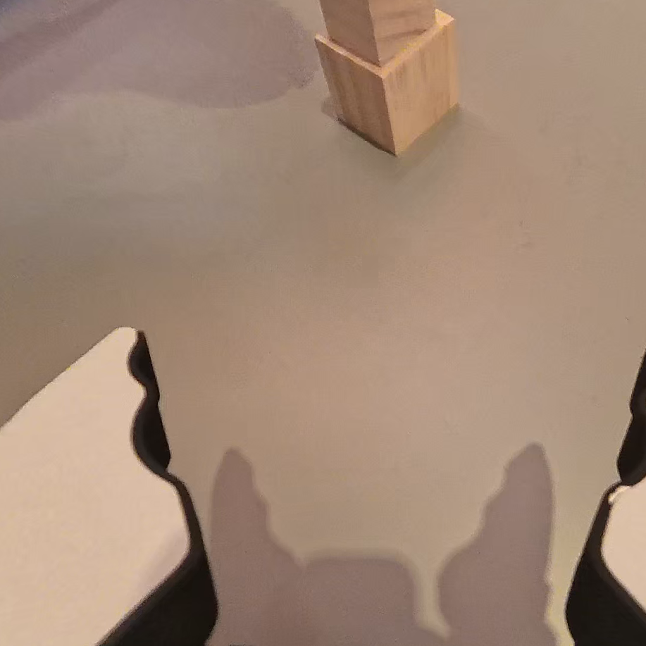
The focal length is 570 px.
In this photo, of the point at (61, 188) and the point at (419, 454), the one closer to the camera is the point at (419, 454).
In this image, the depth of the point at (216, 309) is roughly 30 cm.
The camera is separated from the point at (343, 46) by 29 cm.
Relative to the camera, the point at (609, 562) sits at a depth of 6 cm.
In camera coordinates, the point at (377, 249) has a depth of 29 cm.
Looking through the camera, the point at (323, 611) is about 22 cm away.
